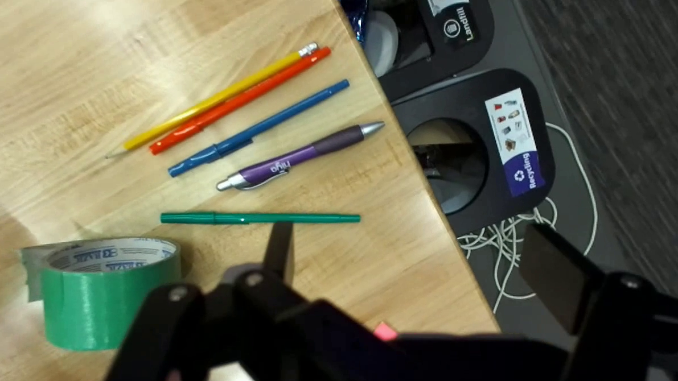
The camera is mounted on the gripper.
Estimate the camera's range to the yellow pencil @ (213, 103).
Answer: 12.0 in
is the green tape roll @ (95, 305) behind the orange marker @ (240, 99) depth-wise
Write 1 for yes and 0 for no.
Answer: 0
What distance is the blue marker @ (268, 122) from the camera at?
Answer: 12.3 in
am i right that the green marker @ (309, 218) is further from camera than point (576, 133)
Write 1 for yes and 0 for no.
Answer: 0
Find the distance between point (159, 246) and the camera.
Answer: 12.0 in
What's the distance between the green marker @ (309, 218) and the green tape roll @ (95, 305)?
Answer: 6.1 in
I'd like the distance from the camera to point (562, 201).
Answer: 57.0 in
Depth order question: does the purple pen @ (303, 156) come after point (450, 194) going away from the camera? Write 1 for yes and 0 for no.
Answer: 0
